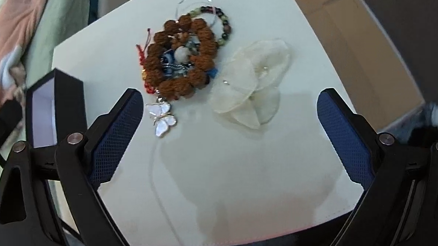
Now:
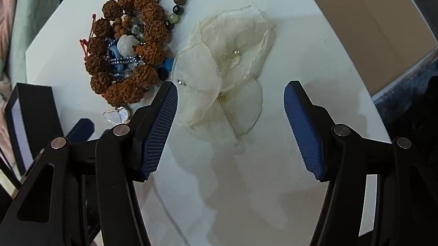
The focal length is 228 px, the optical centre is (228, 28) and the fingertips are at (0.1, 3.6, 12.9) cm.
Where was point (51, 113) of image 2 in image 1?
[78, 103]
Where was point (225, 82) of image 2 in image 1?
[255, 87]
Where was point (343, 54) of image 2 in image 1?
[341, 85]
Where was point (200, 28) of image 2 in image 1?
[243, 49]
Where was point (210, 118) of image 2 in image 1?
[244, 106]
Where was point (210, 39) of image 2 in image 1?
[249, 57]
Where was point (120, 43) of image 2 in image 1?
[179, 51]
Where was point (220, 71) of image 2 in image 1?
[256, 78]
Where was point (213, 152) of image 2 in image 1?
[239, 135]
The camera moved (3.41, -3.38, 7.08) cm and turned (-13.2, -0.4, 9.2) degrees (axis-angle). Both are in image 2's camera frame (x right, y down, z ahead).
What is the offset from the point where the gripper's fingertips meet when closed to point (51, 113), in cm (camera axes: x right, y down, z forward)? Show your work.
Match in image 1: (78, 103)
Lens distortion: too large to triangulate
Depth ≈ 21.3 cm
Right of the camera ≈ -23.0 cm
Down from the camera ≈ 11.0 cm
From the fingertips = (right, down, depth) − fingertips = (-23.0, 11.0, 21.3) − (0.1, 3.6, 12.9) = (-23.1, 7.4, 8.4) cm
Between the fingers? no
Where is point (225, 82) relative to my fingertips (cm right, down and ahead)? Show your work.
Match in image 1: (255, 87)
Lens distortion: small
Corrected for the turn = (255, 87) rotated by (13.2, 0.4, -9.2) degrees = (260, 28)
Disparity in y = 28 − 82 = -54 px
Pixels from centre = 28 − 28 = 0 px
Depth = (focal length × move down − pixels from centre × move ahead) / disparity = (228 × (-3.38) − 0 × 7.08) / (-54) = (-770.64 − 0) / (-54) = -770.64 / (-54) = 14.3 cm
Right of the camera = (x − centre x) × depth / focal length = (225 − 228) × 14.3 / 228 = -0.2 cm
Down from the camera = (y − centre y) × depth / focal length = (82 − 28) × 14.3 / 228 = 3.4 cm
From the fingertips = (right, down, depth) − fingertips = (-0.2, 3.4, 14.3) − (0.1, 3.6, 12.9) = (-0.3, -0.2, 1.4) cm
Between the fingers? maybe
